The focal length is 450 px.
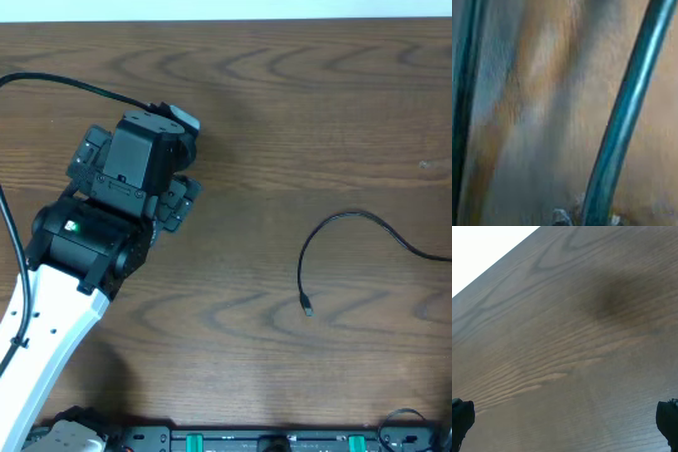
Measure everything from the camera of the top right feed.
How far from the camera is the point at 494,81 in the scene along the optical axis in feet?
0.344

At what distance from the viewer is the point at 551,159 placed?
0.103 meters

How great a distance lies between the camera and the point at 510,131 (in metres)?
0.105

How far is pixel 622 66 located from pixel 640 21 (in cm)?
1.0

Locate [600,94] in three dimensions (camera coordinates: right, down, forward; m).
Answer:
(0.008, -0.004, 0.099)

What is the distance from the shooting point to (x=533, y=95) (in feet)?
0.336

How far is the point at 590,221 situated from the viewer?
0.090 m

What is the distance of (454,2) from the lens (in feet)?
0.347

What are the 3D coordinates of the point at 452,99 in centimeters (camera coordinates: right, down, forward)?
(-2.7, -0.3, 10.8)

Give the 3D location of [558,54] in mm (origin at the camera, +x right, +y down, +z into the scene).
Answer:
(-1, -13, 100)

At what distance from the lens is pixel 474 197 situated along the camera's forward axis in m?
0.108

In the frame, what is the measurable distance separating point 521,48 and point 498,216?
0.131 feet

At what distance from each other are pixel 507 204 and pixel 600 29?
4.6 centimetres

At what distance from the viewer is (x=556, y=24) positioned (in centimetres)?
10.0

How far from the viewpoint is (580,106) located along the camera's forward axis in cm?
10.0
